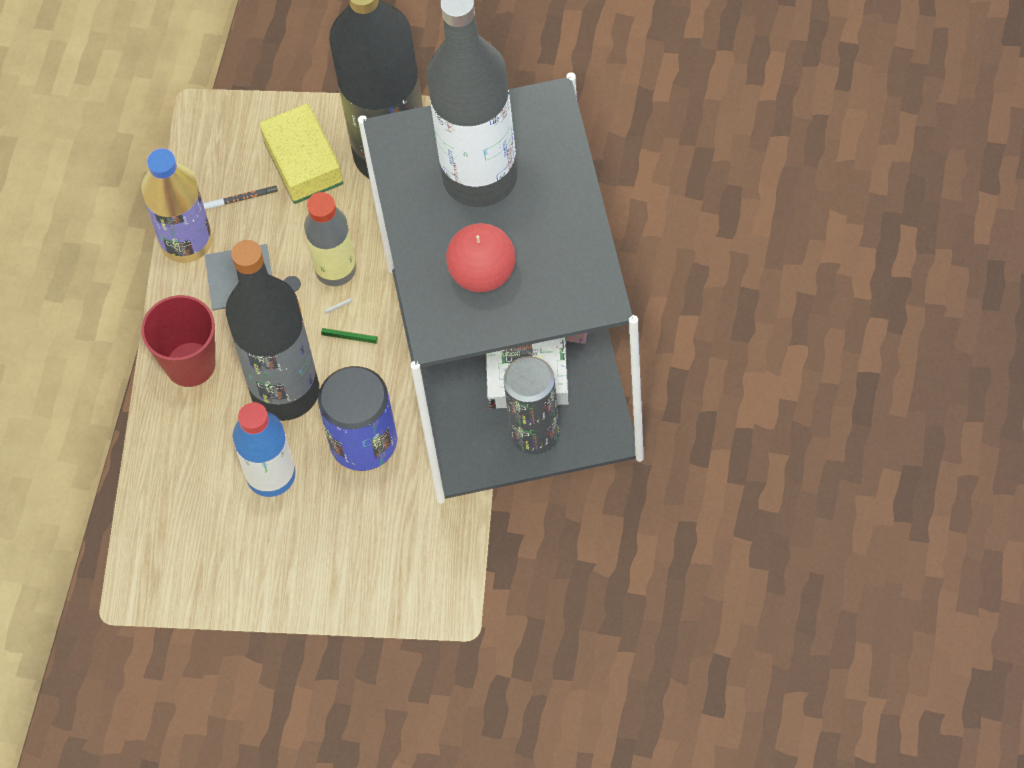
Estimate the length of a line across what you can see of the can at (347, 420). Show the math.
True size ≈ 7.2 cm
Opposite edges: (324, 426), (391, 411)
Size in the image = sqrt((391 - 324)^2 + (426 - 411)^2) = 69 px
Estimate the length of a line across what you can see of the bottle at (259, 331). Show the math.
True size ≈ 7.4 cm
Opposite edges: (233, 339), (302, 320)
Size in the image = sqrt((302 - 233)^2 + (339 - 320)^2) = 72 px
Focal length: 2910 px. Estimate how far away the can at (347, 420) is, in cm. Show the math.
Distance from the camera = focal length * true size / size in the image = 2910 * 7.2 / 69 = 303.7 cm
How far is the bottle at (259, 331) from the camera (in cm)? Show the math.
Distance from the camera = focal length * true size / size in the image = 2910 * 7.4 / 72 = 299.1 cm
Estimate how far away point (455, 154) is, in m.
2.83
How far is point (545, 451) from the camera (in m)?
3.11
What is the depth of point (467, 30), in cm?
267.4
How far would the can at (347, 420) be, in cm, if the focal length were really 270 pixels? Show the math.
Distance from the camera = focal length * true size / size in the image = 270 * 7.2 / 69 = 28.2 cm
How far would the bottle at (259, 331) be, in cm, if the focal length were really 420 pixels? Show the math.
Distance from the camera = focal length * true size / size in the image = 420 * 7.4 / 72 = 43.2 cm
